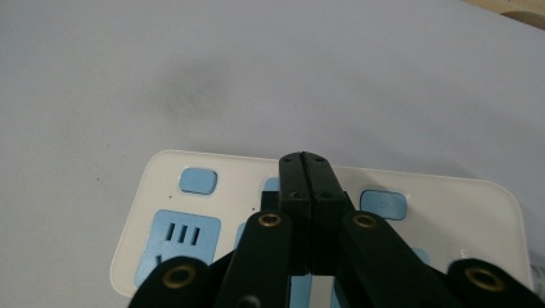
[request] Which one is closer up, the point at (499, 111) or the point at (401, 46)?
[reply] The point at (499, 111)
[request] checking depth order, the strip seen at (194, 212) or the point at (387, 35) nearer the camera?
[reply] The strip seen at (194, 212)
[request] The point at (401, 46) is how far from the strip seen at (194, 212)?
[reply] Approx. 0.159 metres
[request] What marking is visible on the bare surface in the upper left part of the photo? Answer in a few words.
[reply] A faint dark smudge
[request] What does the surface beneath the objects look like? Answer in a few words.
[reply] Plain, light grey surface
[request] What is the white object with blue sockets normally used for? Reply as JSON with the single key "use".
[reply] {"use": "supplying power to several electrical devices"}
